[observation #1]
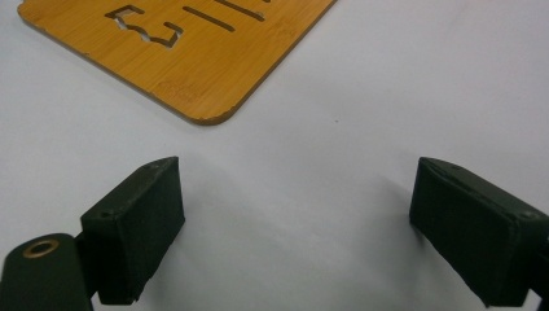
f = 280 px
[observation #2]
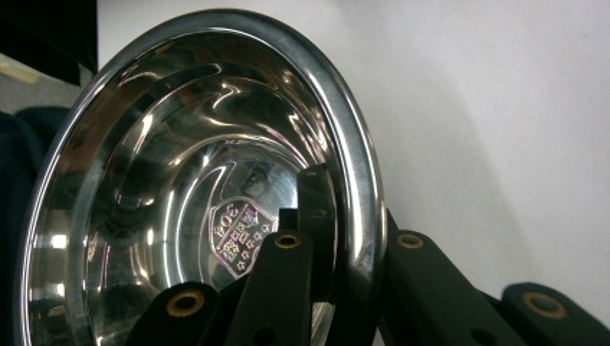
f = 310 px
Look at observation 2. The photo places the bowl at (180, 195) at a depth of 15.8 cm.
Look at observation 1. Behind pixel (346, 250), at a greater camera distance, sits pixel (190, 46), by 4.2 cm.
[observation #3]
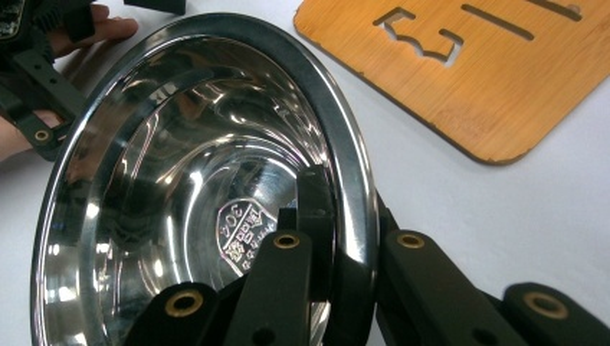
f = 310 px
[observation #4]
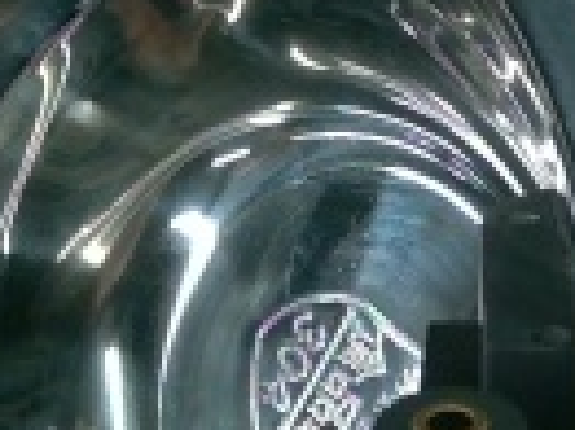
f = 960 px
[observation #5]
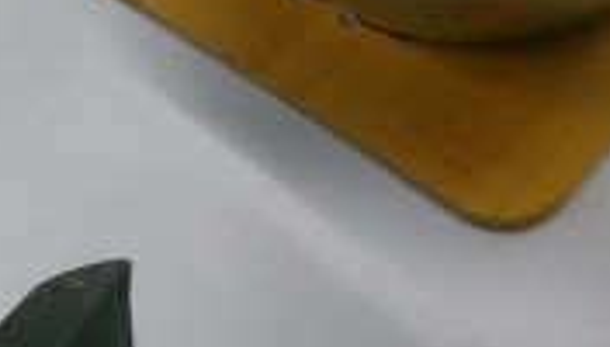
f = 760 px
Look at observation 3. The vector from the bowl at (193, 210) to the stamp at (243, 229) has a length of 3.8 cm.
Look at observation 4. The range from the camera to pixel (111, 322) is 18.2 cm.
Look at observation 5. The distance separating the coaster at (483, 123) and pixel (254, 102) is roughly 5.0 cm.
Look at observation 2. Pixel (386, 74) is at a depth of 13.2 cm.
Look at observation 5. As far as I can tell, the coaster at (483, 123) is 15.4 cm from the camera.
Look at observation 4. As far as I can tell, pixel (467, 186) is 13.2 cm from the camera.
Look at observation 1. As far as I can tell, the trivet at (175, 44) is 13.7 cm from the camera.
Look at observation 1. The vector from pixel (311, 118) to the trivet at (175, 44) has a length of 7.7 cm.
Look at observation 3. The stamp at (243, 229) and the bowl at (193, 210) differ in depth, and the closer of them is the stamp.
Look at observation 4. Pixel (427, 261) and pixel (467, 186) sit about 1.3 cm from each other.
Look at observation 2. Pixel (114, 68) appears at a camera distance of 12.8 cm.
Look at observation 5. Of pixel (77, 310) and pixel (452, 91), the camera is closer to pixel (77, 310).
